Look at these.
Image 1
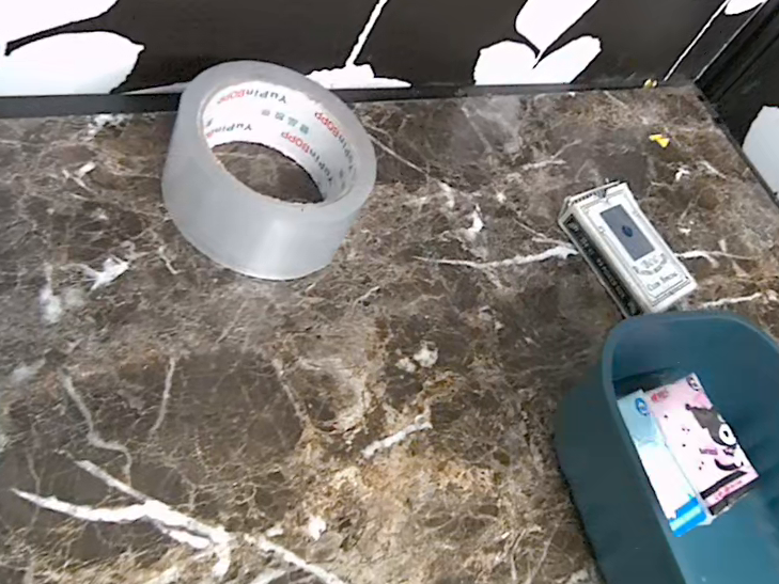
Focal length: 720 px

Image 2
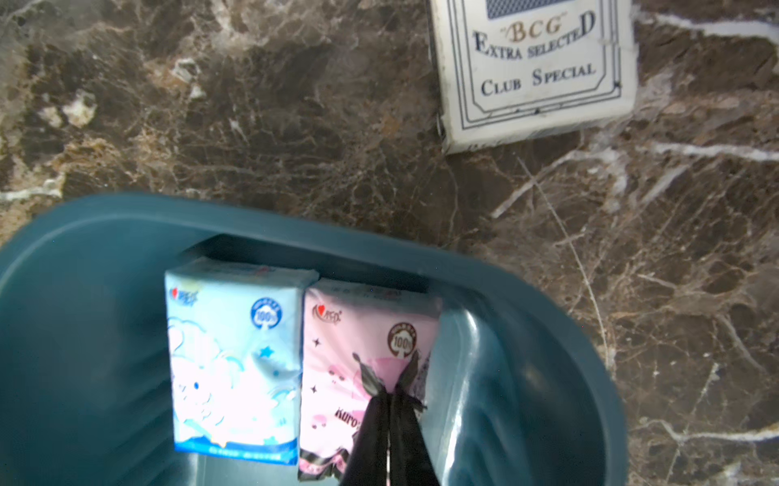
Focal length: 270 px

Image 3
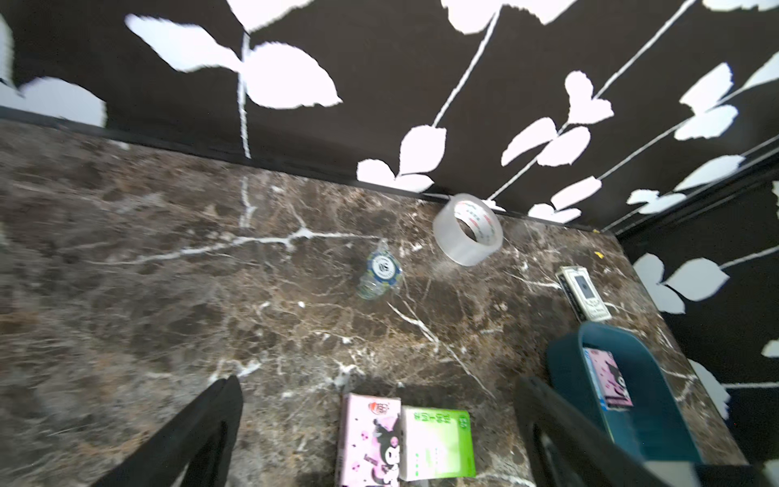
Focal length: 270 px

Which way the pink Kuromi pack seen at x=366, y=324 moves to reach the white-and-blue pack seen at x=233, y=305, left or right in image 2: left.
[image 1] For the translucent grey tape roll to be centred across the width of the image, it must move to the right.
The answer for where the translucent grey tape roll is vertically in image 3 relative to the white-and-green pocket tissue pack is up.
